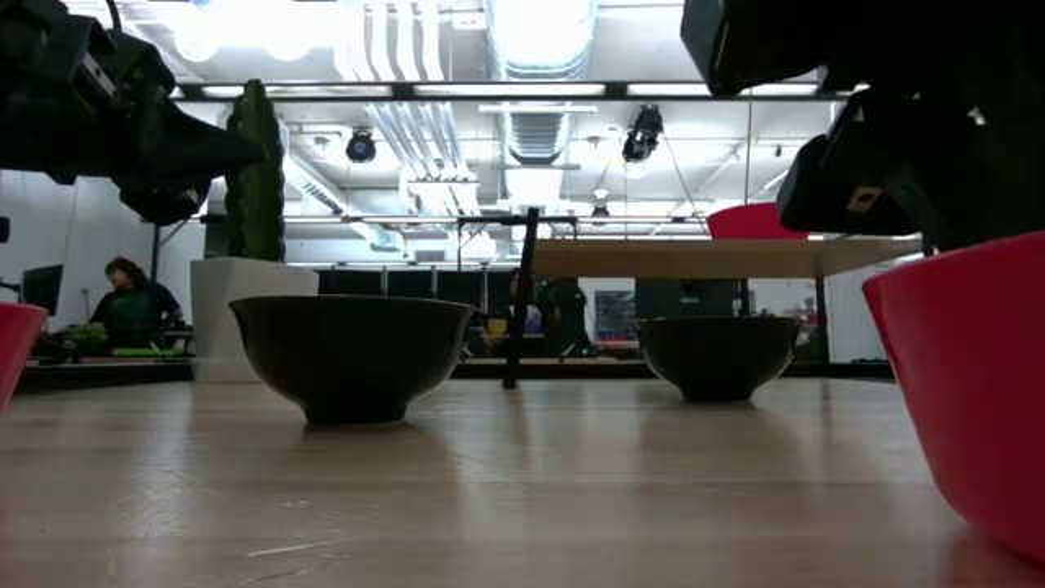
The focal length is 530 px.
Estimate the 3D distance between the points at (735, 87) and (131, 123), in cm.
38.5
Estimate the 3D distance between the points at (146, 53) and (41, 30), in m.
0.069
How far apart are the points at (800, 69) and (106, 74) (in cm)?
44.9
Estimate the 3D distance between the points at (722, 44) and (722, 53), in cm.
0.4
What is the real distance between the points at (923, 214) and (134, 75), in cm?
49.7
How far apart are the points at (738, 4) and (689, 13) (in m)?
0.027
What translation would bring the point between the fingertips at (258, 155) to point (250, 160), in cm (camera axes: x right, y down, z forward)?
-0.4, 0.5, -0.5
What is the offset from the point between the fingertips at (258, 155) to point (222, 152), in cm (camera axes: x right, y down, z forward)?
-1.9, 0.1, -1.5
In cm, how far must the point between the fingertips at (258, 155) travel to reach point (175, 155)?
5.4
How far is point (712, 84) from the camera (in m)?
0.194
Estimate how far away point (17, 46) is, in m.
0.374
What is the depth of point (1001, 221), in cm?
15.2
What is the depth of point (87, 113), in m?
0.320
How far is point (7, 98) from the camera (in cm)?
36.2
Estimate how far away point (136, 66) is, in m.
0.398
